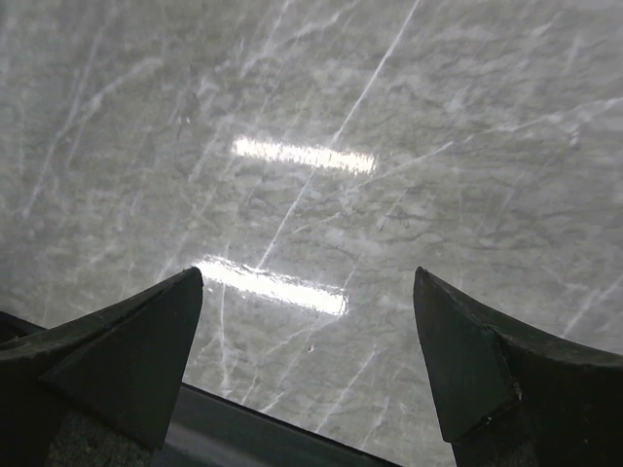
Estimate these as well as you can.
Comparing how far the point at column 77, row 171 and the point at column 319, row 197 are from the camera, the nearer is the point at column 319, row 197.
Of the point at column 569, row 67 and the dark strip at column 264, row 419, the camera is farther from the dark strip at column 264, row 419.
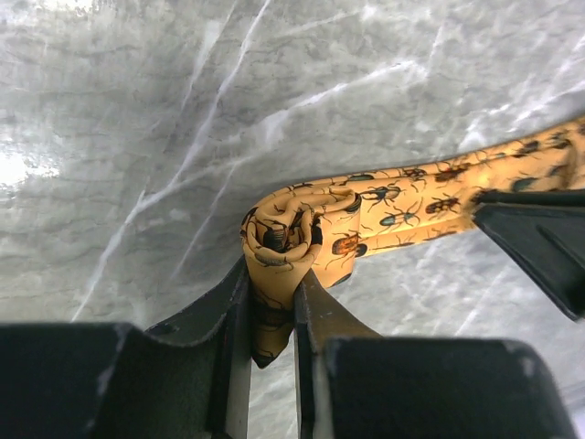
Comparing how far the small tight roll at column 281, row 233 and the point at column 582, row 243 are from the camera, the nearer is the small tight roll at column 281, row 233.
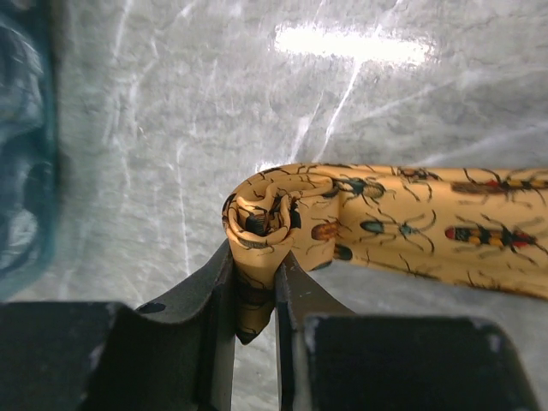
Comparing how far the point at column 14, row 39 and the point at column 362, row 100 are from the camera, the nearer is the point at column 362, row 100.
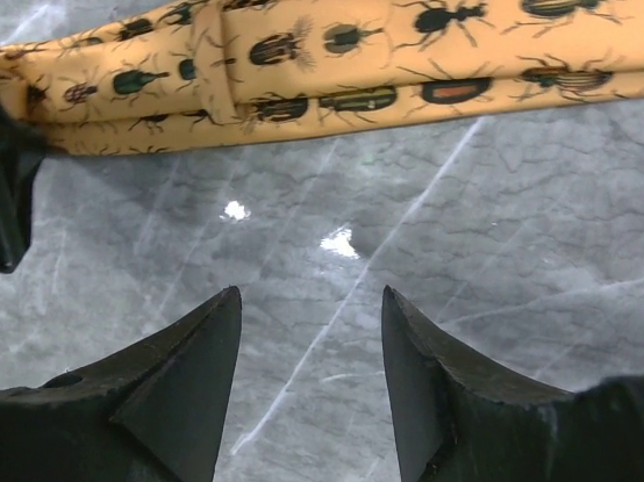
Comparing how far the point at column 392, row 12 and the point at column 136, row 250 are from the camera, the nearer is the point at column 392, row 12.
